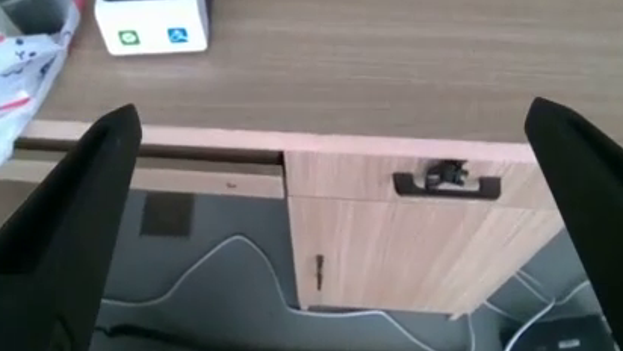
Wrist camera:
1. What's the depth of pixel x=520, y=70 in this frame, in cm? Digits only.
46.8
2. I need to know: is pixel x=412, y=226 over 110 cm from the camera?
no
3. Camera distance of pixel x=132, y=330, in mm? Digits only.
1038
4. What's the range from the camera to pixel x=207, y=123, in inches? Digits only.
16.9
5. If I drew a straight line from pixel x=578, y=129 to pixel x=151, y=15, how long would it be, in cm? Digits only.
39.8
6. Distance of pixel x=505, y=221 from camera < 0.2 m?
no
